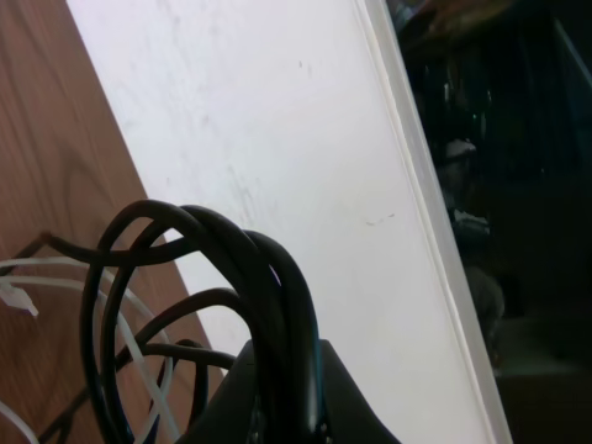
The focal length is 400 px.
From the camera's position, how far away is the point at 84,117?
0.50 meters

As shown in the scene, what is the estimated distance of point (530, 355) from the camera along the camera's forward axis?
1675 mm

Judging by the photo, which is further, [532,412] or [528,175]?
[528,175]

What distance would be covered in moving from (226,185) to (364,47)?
237mm

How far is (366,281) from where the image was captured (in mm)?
505

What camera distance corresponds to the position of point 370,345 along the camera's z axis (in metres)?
0.53

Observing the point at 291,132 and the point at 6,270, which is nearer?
the point at 6,270

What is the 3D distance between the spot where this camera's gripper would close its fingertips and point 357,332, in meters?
0.46

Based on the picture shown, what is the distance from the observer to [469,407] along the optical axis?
0.51 meters

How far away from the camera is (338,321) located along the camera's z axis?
534mm

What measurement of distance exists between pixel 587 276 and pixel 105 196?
71.71 inches

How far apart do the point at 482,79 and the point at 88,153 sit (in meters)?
1.61

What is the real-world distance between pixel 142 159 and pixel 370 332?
389 millimetres

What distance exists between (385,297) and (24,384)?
1.289 ft

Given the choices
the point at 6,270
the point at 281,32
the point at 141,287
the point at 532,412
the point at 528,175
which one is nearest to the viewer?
the point at 6,270

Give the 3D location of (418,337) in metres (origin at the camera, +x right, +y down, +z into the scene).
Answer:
(0.154, 0.145, 0.506)

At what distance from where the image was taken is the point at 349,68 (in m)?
0.44

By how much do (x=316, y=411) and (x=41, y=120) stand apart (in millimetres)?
495

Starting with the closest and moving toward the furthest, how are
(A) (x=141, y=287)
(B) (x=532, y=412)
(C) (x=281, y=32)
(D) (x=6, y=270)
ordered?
(D) (x=6, y=270) → (C) (x=281, y=32) → (A) (x=141, y=287) → (B) (x=532, y=412)

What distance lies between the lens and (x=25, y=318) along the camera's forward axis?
0.38m

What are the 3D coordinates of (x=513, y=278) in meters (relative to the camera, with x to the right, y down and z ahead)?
(0.925, 0.239, 1.707)

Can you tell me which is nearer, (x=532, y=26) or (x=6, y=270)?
(x=6, y=270)

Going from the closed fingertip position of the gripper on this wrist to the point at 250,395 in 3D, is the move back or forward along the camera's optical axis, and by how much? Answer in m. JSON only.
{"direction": "back", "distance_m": 0.027}

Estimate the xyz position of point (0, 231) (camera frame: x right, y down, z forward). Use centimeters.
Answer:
(-28.3, 0.9, 37.6)

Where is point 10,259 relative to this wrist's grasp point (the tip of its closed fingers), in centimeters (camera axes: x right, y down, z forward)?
(-27.2, 0.2, 28.3)

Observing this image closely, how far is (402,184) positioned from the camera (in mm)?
458

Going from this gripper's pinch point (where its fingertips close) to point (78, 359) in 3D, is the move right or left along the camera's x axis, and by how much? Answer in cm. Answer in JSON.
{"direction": "left", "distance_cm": 22.6}
